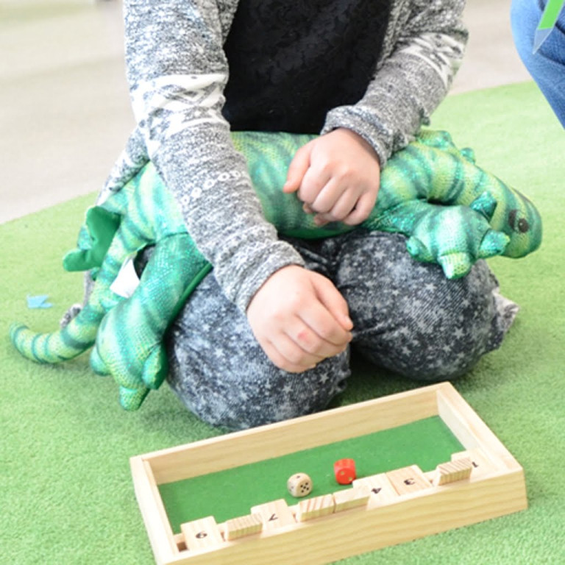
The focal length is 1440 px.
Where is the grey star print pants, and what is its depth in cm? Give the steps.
Pixel: (379, 316)
Opposite edges: (168, 378), (497, 293)
Apparent size = sqrt((497 - 168)**2 + (378 - 293)**2) = 340 px
Actual size ~ 34.0 cm
Depth = focal length * actual size / apparent size = 1440 * 34.0 / 340 = 144.0 cm
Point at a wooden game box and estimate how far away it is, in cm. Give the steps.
Pixel: (333, 521)
Opposite edges: (142, 515), (516, 462)
Apparent size = sqrt((516 - 142)**2 + (515 - 462)**2) = 378 px
Actual size ~ 33.3 cm
Depth = focal length * actual size / apparent size = 1440 * 33.3 / 378 = 126.9 cm
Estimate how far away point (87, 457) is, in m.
1.405
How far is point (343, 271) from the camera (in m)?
1.485
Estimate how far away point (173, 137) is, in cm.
135.4
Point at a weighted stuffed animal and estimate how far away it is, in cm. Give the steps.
Pixel: (176, 267)
Opposite edges: (10, 329), (514, 190)
Apparent size = sqrt((514 - 10)**2 + (329 - 190)**2) = 523 px
Actual size ~ 53.1 cm
Depth = focal length * actual size / apparent size = 1440 * 53.1 / 523 = 146.2 cm
